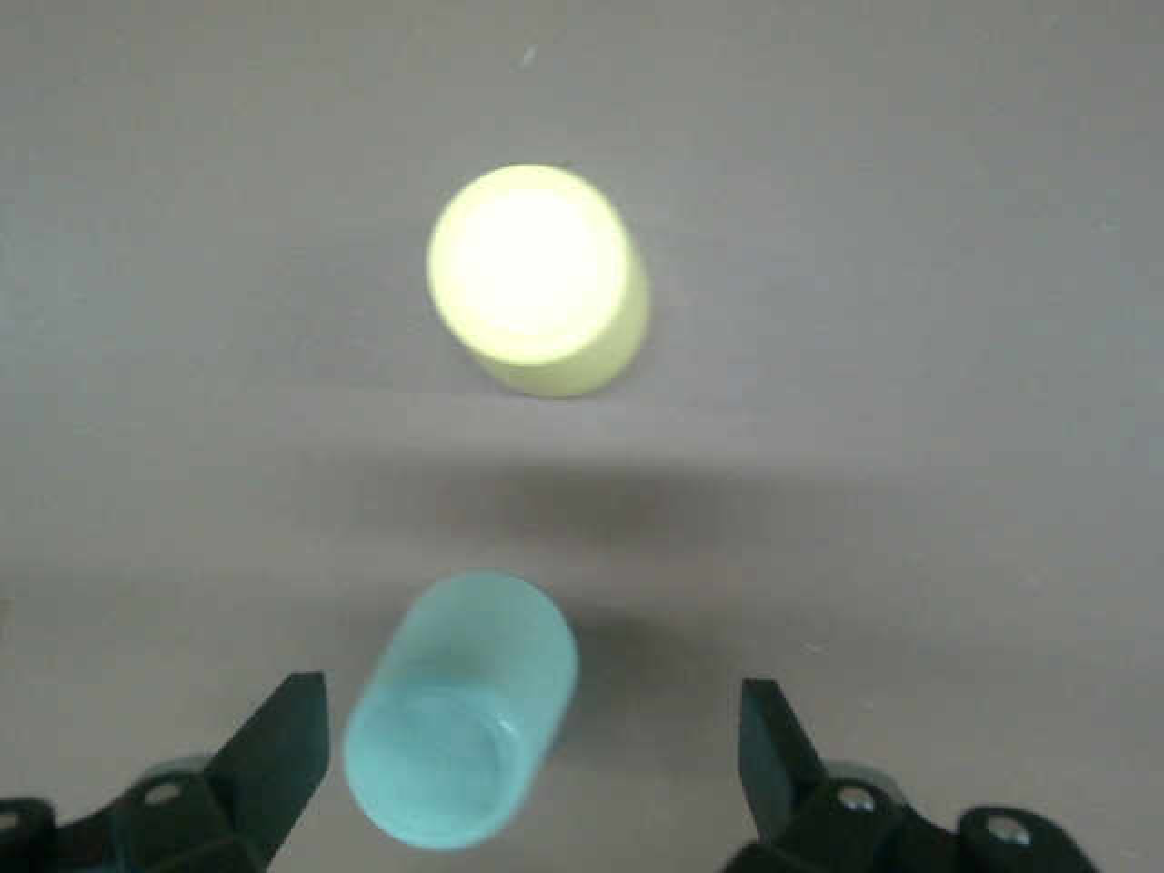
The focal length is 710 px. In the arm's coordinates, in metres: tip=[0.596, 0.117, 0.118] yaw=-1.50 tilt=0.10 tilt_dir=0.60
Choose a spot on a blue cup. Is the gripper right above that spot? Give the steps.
Blue cup: pixel (455, 722)
Spot straight below the gripper: (571, 578)
Error right in the image ≈ -0.029 m
Error up in the image ≈ -0.023 m
Image right, in the arm's axes = (cos(yaw), sin(yaw)) = (cos(-1.50), sin(-1.50)) = (0.071, -0.997)
Image up, in the arm's axes = (-sin(yaw), cos(yaw)) = (0.997, 0.071)
Move = error right × image right + error up × image up = -0.029 × (0.071, -0.997) + (-0.023) × (0.997, 0.071) = (-0.025, 0.027) m
Target = tip + move = (0.596, 0.117) + (-0.025, 0.027) = (0.571, 0.144) m
Length of the move = √((-0.025)² + 0.027²) = 0.037 m
Lined up (within 0.02 m)? 0.037 ≥ 0.02, so no
